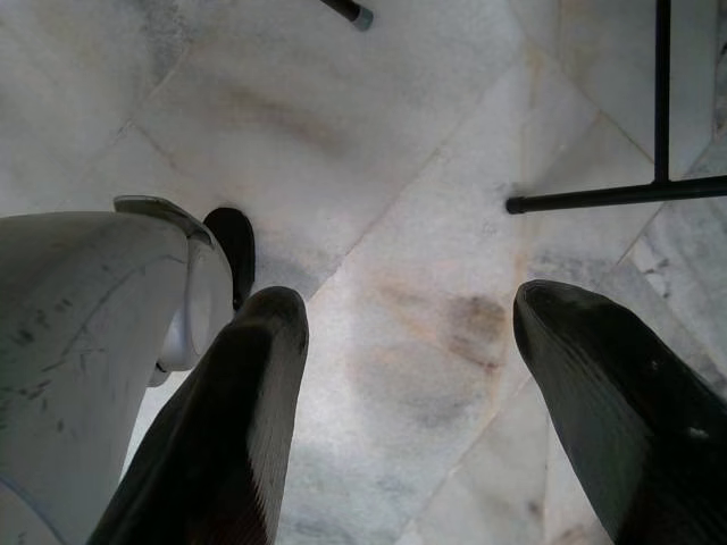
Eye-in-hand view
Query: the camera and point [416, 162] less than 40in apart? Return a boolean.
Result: True
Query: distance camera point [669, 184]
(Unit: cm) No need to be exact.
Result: 50cm or so.
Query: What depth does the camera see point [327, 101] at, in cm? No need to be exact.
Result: The depth is 60cm.
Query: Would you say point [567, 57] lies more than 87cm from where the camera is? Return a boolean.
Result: False
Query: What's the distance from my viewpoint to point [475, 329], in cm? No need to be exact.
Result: Looks like 66cm.
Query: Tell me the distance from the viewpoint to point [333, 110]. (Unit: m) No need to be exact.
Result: That's 0.60m.
